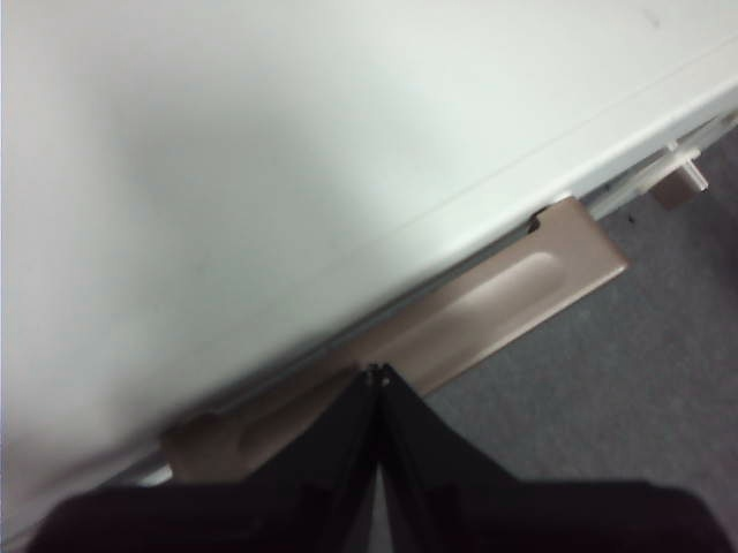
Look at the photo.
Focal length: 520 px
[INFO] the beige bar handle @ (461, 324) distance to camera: 0.144 metres
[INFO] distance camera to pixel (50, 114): 0.152 metres
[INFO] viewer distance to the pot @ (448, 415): pot not found
